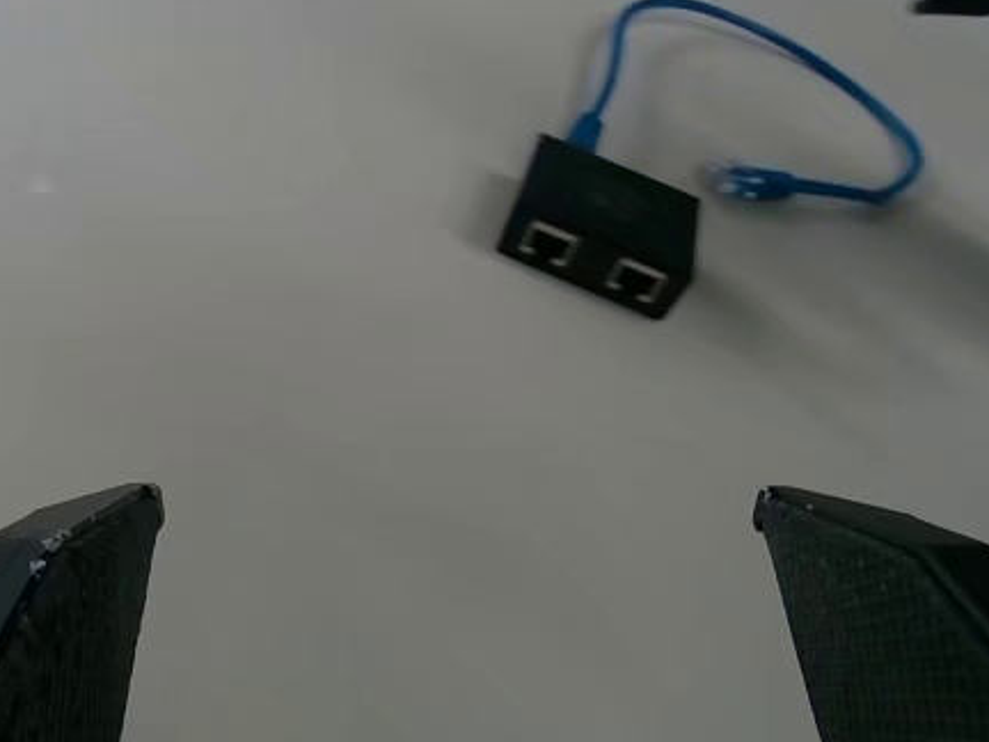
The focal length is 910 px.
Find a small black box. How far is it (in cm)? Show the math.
Position in the image: (591, 220)
Endpoints: (520, 192), (693, 266)
Size in the image = √((693 − 520)² + (266 − 192)²) = 188 px
Actual size ≈ 4.9 cm
Depth = focal length × actual size / size in the image = 910 × 4.9 / 188 = 23.7 cm
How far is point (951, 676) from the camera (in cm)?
6.8
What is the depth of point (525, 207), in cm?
23.2
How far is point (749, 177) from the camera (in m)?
0.293
